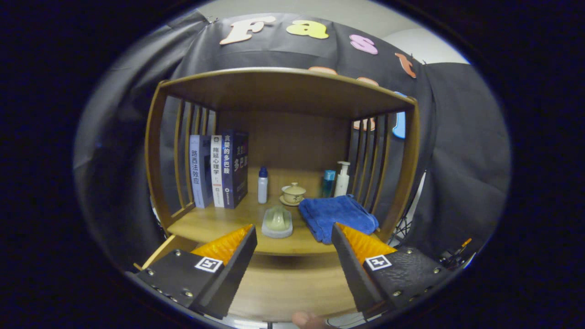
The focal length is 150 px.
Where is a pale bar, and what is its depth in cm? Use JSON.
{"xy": [277, 222], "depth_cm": 31.4}
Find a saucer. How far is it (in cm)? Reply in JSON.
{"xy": [293, 204], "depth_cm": 48.1}
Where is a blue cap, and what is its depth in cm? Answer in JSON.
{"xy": [263, 172], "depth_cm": 47.6}
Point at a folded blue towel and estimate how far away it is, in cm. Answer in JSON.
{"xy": [338, 214], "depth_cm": 34.0}
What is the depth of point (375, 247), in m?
0.09
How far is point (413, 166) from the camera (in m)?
0.24
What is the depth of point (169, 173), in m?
0.50
